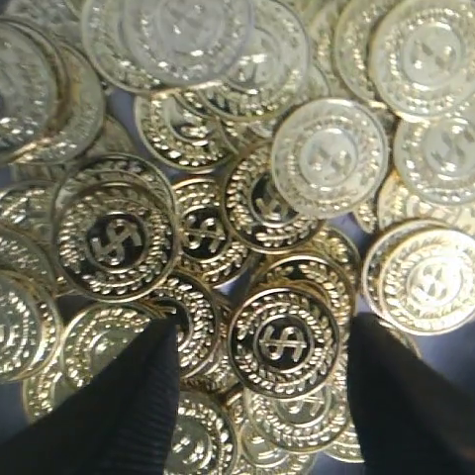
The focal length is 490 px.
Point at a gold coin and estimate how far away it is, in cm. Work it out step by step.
Pixel: (435, 276)
Endpoints: (435, 230), (435, 333)
Size in pixels = 333 − 230 = 103 px
Real size ≈ 3.3 cm
Depth = focal length × real size / size in pixels = 490 × 3.3 / 103 = 15.7 cm
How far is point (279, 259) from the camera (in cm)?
14.5
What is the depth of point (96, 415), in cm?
7.6
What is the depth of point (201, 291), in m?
0.145
